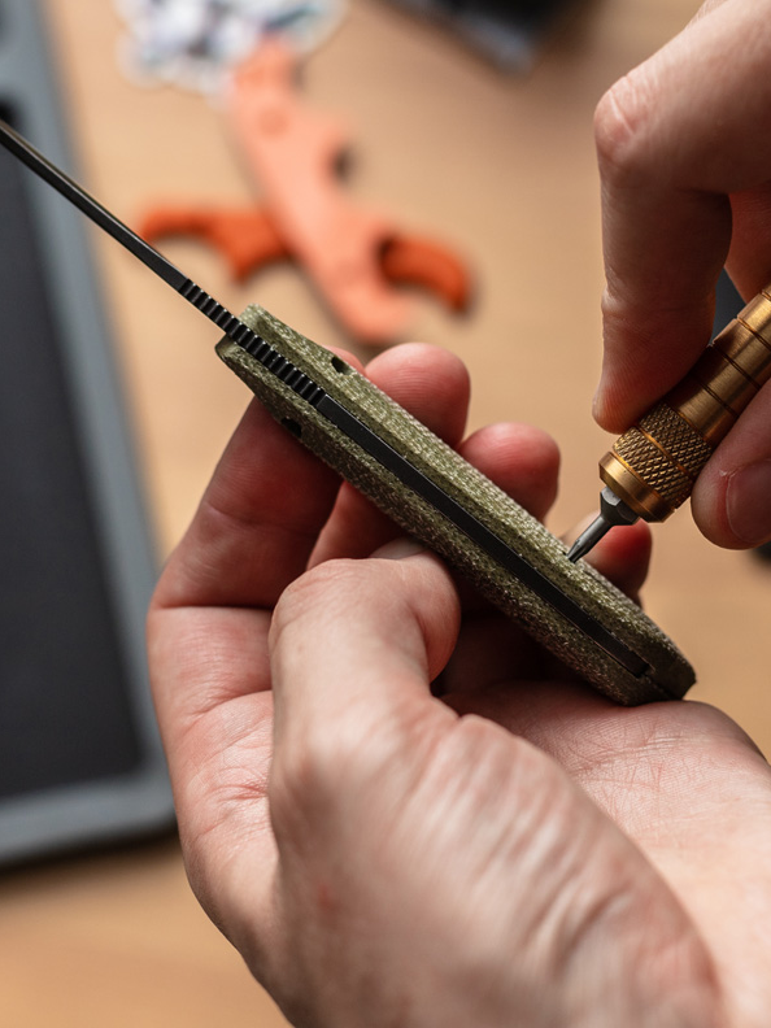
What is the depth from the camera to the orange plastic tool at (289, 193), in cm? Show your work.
Edges: (226, 125), (472, 281)
Physical size parallel to the image plane ≈ 5.7 cm
Apparent size = √((472 − 226)² + (281 − 125)²) = 291 px
Focal length ≈ 2590 px
Depth = focal length × physical size ÷ apparent size = 2590 × 5.7 ÷ 291 = 50.7 cm
